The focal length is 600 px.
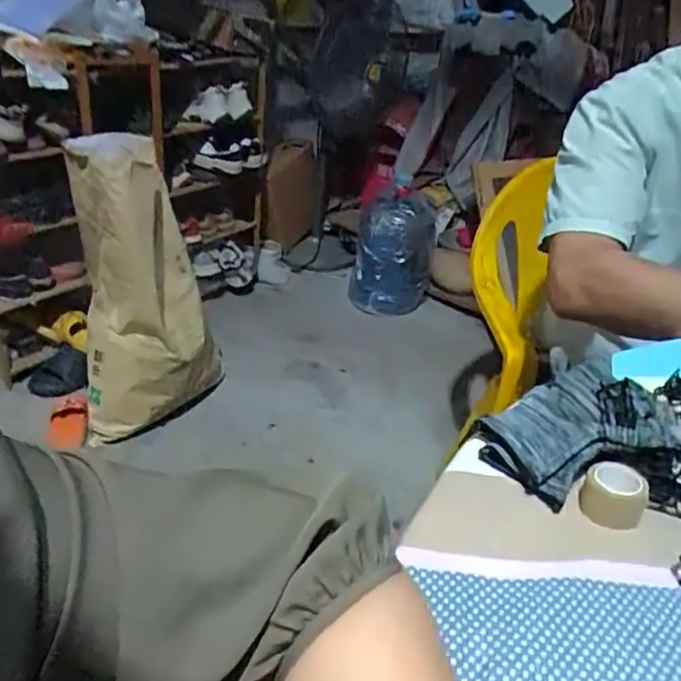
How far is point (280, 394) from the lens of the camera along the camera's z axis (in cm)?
204.4

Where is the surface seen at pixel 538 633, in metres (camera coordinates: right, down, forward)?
(0.105, 0.155, 0.317)

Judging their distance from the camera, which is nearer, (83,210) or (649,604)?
(649,604)

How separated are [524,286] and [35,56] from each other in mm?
1298

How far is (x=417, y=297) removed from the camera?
7.968 feet

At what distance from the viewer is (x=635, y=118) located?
30.70 inches

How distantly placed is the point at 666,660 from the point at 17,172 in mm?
1829

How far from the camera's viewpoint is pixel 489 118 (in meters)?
2.58

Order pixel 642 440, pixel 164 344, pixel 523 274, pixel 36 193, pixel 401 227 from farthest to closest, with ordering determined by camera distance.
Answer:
pixel 401 227
pixel 36 193
pixel 164 344
pixel 523 274
pixel 642 440

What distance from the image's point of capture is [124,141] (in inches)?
61.31

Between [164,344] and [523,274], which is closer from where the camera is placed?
[523,274]

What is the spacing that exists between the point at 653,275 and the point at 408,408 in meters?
1.44

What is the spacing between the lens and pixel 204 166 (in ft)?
7.14

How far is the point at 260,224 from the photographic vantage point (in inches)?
101.93

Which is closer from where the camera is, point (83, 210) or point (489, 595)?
point (489, 595)

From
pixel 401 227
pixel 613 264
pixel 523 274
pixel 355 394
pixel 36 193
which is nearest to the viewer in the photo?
pixel 613 264

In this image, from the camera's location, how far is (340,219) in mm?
2851

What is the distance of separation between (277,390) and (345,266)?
86.2 centimetres

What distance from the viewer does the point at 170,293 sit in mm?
1632

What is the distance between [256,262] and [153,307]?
3.759 ft

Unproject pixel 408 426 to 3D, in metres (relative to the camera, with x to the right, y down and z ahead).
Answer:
(0.232, 0.291, 2.036)

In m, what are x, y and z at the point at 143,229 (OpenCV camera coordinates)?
(-0.467, -0.263, 1.418)

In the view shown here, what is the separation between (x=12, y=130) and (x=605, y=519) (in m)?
1.75
